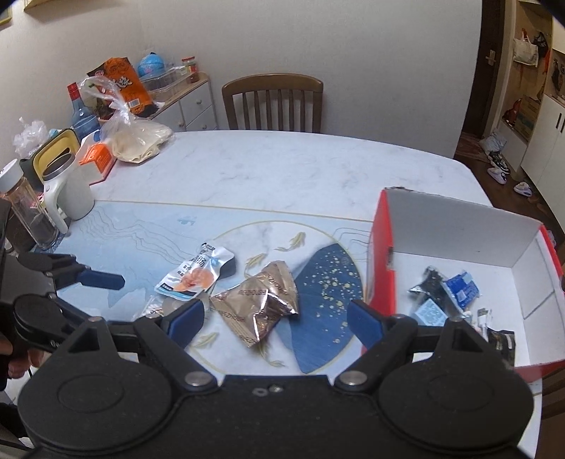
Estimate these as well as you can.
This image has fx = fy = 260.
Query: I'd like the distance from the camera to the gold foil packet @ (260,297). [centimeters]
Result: 30.0 cm
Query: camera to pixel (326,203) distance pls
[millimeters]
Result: 456 mm
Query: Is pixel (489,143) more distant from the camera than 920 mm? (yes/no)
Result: Yes
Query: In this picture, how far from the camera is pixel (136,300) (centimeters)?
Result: 34.2 cm
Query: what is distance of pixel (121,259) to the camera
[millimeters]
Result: 396 mm
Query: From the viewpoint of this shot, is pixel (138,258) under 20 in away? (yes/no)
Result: Yes
